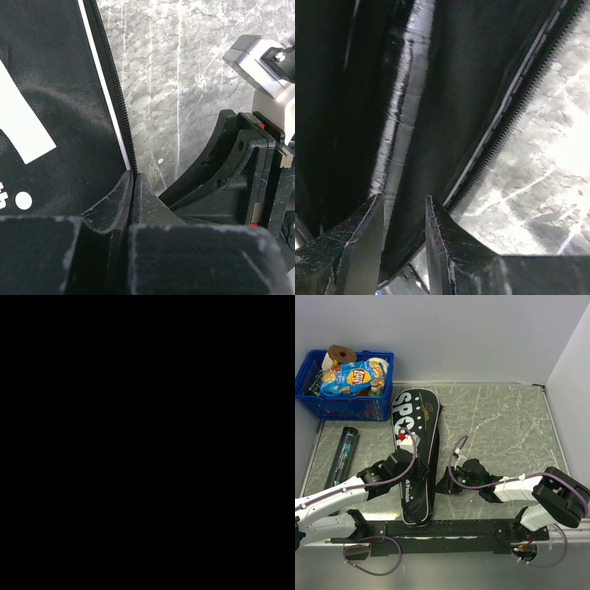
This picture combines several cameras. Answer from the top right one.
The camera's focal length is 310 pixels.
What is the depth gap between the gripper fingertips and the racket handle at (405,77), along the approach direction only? 2.6 in
